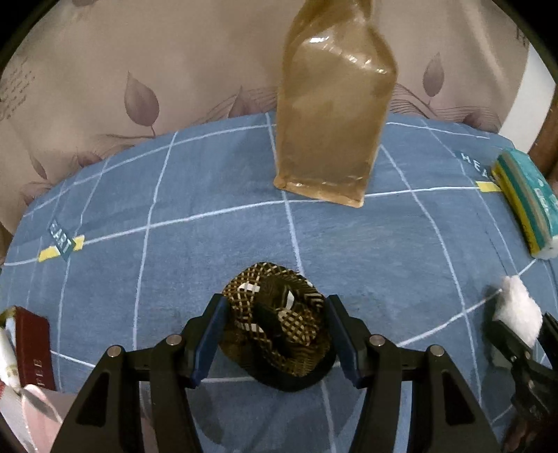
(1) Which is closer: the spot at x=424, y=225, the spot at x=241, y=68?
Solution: spot at x=424, y=225
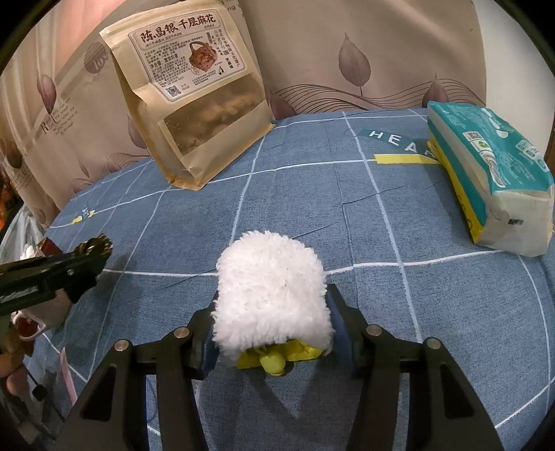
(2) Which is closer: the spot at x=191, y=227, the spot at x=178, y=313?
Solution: spot at x=178, y=313
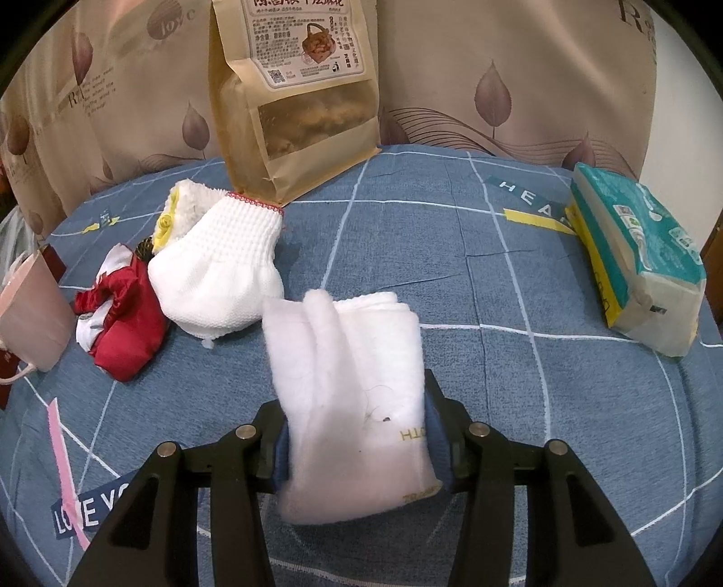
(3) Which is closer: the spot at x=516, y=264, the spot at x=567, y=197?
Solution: spot at x=516, y=264
